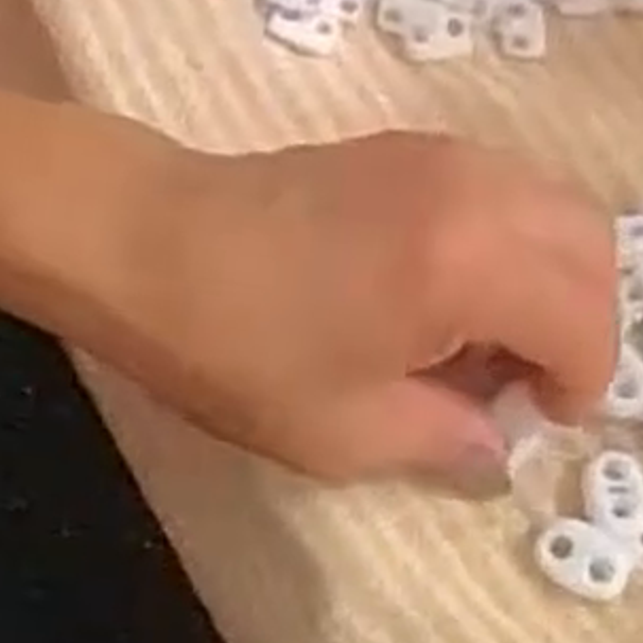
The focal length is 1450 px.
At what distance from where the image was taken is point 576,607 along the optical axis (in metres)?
0.332

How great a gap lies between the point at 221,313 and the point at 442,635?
0.316 ft

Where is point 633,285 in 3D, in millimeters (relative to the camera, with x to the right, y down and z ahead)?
(78, -9, 363)

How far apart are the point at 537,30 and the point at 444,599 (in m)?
0.161

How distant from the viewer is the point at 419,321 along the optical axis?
0.282 m

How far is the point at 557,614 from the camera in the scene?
33.2 cm

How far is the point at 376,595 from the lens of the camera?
1.086 feet

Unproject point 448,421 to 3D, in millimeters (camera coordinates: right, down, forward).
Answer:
(28, 22, 321)

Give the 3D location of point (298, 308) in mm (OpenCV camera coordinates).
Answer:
(-4, -2, 282)

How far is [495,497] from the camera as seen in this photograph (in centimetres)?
34.1

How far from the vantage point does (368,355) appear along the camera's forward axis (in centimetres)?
28.2

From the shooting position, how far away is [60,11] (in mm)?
399

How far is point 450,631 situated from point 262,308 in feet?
0.310

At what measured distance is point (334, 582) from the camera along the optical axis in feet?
1.092

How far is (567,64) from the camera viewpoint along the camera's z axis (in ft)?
1.299

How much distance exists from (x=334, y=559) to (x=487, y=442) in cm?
4.5
